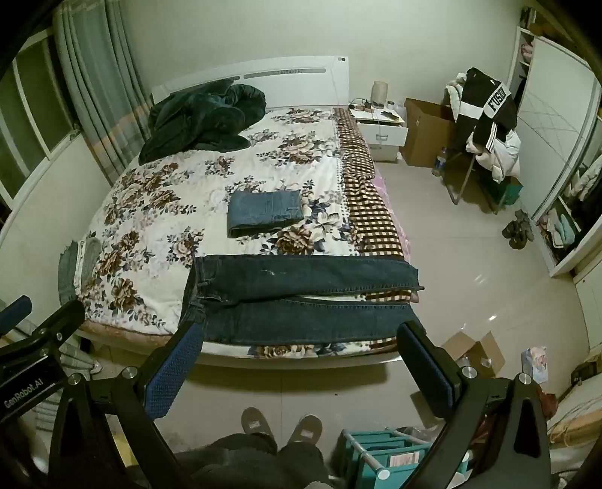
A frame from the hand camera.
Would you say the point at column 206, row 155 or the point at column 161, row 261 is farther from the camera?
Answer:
The point at column 206, row 155.
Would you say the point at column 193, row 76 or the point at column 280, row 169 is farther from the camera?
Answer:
The point at column 193, row 76.
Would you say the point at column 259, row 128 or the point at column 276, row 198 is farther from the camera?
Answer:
The point at column 259, row 128.
